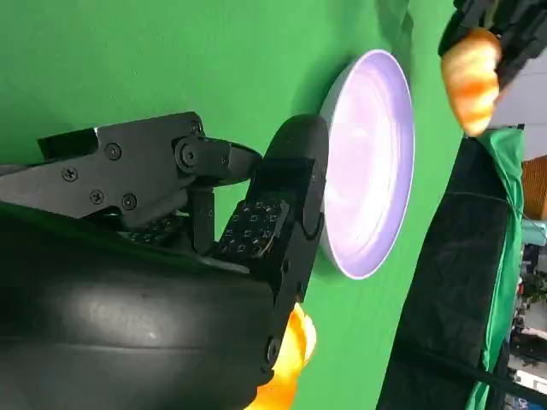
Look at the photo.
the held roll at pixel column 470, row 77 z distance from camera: 0.277 m.
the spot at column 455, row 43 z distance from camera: 0.281 m.
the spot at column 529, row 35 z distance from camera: 0.268 m.
